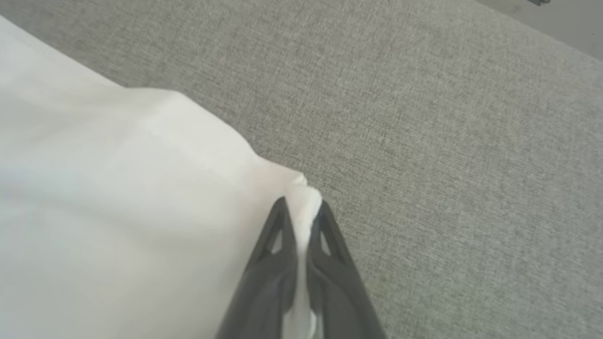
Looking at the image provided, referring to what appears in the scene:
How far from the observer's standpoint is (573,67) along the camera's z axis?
0.507 feet

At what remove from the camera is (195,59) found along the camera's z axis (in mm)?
126

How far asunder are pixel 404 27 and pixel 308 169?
7.2 centimetres

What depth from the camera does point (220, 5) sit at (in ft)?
0.438

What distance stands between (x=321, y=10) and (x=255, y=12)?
25 millimetres

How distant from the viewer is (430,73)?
0.461 feet

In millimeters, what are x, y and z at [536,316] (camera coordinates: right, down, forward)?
(79, 49, 123)

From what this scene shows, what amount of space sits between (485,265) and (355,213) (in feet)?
0.156

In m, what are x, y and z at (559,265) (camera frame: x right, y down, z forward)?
(0.090, 0.034, 0.128)

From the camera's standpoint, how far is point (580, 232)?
0.435ft

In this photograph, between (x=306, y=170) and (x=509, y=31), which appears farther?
(x=509, y=31)

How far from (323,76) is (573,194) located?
102 millimetres

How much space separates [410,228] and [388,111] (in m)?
0.042

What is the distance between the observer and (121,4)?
0.416 feet

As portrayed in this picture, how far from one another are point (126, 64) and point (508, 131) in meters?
0.140

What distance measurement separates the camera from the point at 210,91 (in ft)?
0.406

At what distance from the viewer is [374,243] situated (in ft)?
0.394

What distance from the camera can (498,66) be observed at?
14.8 cm

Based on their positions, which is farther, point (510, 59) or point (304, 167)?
point (510, 59)

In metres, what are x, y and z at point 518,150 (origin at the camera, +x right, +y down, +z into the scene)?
(0.081, -0.007, 0.137)
